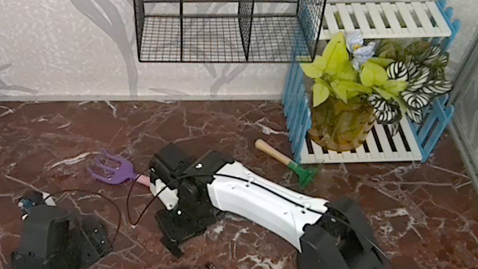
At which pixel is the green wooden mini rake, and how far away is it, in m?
(304, 175), 1.088 m
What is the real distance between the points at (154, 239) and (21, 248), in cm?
38.2
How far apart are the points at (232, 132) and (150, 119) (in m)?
0.200
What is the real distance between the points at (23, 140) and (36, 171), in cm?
10.5
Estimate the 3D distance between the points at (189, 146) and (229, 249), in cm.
28.0
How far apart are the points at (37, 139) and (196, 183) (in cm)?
55.7
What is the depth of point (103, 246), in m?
0.781
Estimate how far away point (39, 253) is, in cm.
63.9
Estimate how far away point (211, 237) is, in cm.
99.2
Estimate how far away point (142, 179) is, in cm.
106.2
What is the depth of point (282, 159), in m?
1.097
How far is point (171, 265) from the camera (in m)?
0.953
